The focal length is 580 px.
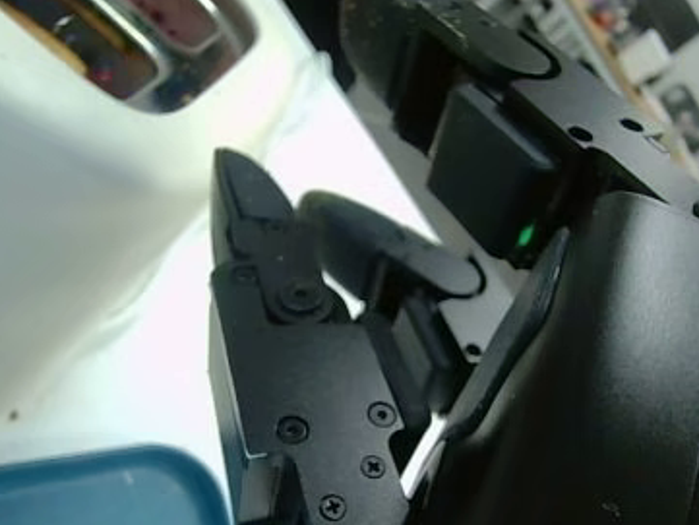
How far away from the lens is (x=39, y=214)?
146 mm

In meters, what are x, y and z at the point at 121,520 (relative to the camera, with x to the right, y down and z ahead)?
(-0.094, 0.107, 0.244)

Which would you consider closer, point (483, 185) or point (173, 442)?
point (483, 185)

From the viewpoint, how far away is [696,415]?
55 mm

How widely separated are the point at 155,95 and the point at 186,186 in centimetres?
2.6

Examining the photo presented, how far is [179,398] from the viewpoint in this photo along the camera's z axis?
29.7cm

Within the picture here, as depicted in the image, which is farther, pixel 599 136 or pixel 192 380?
pixel 192 380

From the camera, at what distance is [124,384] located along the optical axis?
0.28 metres

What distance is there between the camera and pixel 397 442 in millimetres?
77

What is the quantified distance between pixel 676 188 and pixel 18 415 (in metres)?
0.25

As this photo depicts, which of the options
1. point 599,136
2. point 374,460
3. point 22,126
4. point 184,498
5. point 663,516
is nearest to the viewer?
point 663,516

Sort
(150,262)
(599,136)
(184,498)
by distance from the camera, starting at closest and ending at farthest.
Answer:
(599,136), (150,262), (184,498)

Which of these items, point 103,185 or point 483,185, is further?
point 103,185

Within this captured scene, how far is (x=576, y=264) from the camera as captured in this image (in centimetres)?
6.8

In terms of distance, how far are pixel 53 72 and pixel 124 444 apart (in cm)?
18.4

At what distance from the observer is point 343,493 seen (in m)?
0.07

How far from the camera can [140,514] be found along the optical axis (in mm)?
250

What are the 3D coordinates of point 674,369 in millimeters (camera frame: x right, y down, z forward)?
(35, 11, 58)

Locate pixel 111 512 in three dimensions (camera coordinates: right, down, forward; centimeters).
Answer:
(-9.8, 10.3, 24.3)

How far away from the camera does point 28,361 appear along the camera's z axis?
7.80 inches

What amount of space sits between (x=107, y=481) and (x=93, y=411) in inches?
1.27

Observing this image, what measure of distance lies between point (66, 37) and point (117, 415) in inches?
6.56

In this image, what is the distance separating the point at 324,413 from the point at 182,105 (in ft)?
0.35
